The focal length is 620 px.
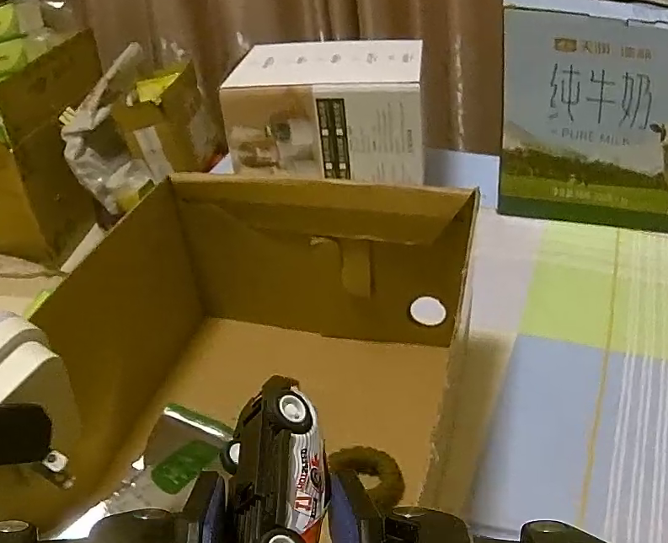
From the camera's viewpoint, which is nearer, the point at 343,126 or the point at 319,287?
the point at 319,287

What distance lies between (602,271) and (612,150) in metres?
0.107

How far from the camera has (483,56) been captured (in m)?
1.415

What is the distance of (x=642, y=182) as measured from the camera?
0.520 meters

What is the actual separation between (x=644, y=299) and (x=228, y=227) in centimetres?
33.3

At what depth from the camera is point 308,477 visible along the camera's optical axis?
0.424ft

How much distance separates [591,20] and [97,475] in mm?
498

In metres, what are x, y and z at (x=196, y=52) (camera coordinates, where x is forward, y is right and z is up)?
(1.622, -0.362, 0.604)

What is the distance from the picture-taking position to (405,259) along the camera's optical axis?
406 mm

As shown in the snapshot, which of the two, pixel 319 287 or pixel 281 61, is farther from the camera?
pixel 281 61

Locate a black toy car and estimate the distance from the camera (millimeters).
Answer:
(279, 486), 126 millimeters

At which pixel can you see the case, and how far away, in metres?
[18, 359], 0.183 metres

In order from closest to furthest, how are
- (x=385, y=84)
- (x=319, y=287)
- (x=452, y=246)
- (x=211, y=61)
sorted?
(x=452, y=246) < (x=319, y=287) < (x=385, y=84) < (x=211, y=61)

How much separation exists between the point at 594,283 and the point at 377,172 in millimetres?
217

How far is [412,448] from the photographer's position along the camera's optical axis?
14.73 inches

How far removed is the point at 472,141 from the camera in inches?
60.30

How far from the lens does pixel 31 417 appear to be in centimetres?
17.4

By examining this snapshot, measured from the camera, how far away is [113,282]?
37.0 centimetres

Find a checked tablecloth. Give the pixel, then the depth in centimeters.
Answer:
(658,359), 41.8 centimeters

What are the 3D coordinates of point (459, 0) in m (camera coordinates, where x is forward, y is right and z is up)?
(1.345, 0.297, 0.628)
